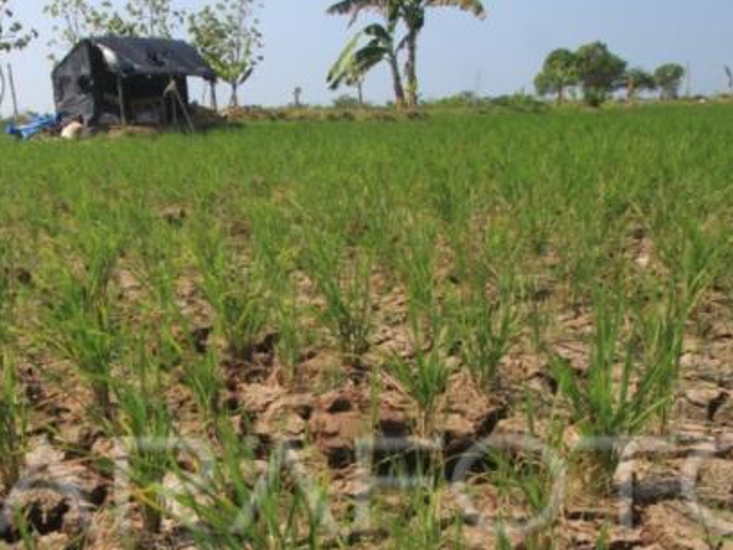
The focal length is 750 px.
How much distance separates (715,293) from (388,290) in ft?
3.19

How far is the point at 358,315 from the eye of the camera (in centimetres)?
197

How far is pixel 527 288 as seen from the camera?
2144mm

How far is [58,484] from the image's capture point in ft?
4.66

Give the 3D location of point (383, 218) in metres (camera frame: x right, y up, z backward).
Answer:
(0.07, 0.22, -2.88)

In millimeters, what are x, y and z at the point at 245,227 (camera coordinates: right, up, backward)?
(-540, 214, -3505)

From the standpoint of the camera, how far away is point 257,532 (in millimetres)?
1036

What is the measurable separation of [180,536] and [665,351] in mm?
920

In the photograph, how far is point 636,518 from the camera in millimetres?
1173

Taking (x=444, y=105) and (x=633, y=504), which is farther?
(x=444, y=105)

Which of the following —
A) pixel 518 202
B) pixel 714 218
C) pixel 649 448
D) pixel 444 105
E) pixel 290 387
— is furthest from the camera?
pixel 444 105

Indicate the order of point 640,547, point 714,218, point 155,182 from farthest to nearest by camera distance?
point 155,182
point 714,218
point 640,547

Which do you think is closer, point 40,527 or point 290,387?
point 40,527

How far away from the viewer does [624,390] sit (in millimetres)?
1177

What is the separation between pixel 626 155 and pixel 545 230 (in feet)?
5.90

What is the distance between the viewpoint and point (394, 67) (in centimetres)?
2191

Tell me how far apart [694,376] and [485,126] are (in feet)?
24.8

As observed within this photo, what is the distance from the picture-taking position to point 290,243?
2.72m

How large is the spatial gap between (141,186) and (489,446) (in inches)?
139

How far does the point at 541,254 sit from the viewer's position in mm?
2517

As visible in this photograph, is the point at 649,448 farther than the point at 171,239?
No

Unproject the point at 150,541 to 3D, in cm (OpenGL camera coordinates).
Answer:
(-34, -43, -124)

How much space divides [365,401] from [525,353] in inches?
16.9
